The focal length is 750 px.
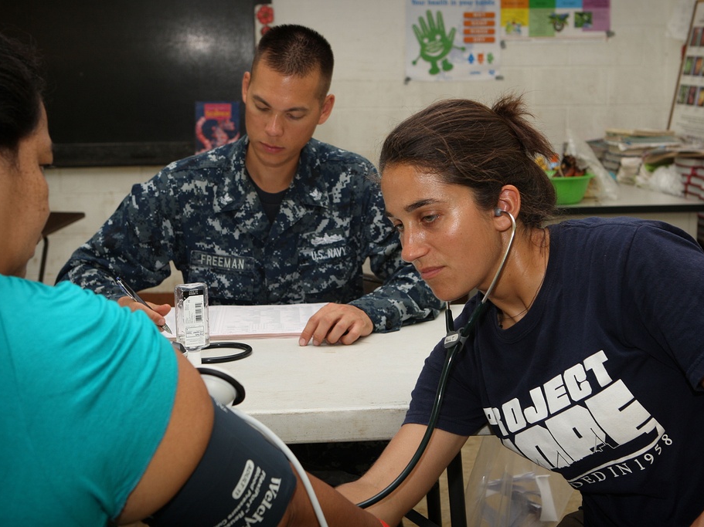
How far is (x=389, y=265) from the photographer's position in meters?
2.09

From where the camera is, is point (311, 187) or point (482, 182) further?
point (311, 187)

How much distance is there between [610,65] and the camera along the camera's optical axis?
12.3 ft

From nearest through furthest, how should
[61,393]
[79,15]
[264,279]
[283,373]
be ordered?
[61,393], [283,373], [264,279], [79,15]

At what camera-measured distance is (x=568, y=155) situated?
3.17 meters

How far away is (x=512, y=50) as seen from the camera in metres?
3.65

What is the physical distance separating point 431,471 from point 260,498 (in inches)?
23.5

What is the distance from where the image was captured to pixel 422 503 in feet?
8.39

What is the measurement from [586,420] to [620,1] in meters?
3.14

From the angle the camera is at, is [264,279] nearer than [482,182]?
No

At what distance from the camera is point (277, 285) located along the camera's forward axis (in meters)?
2.11

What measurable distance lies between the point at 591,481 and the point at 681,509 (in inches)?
5.3

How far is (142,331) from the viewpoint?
0.70m

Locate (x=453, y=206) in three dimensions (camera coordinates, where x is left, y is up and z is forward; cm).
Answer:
(-16, 9, 119)

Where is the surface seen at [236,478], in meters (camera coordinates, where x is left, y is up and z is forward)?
(0.11, -0.20, 0.71)

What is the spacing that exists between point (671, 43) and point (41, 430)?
3847 millimetres

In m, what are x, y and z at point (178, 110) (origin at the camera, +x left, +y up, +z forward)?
(0.81, 0.71, 3.52)

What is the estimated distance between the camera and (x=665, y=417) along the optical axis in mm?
1107

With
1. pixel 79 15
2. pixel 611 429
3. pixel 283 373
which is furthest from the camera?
pixel 79 15

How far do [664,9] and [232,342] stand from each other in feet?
10.2

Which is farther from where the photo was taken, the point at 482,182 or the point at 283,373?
the point at 283,373

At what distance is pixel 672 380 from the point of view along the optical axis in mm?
1106

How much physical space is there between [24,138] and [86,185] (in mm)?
3033
